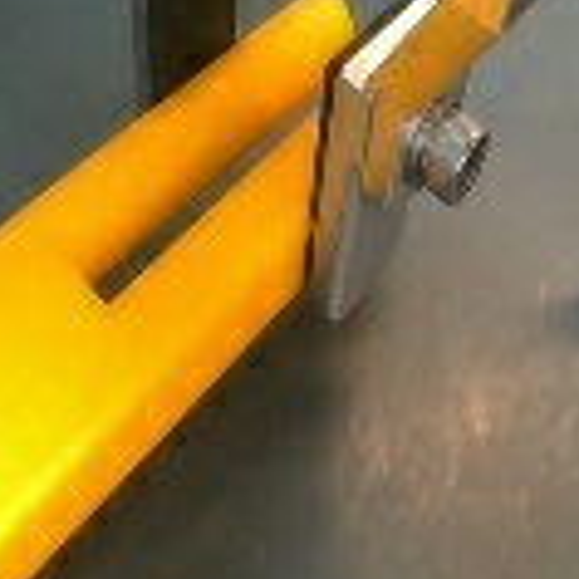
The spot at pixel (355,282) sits thirteen centimetres from the camera.
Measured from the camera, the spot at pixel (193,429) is fifteen centimetres away.
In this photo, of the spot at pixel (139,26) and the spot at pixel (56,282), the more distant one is the spot at pixel (139,26).
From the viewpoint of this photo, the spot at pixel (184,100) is fourteen centimetres away.
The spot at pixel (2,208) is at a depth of seventeen centimetres.
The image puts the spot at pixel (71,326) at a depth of eleven centimetres.
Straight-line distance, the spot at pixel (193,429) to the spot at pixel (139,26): six centimetres.
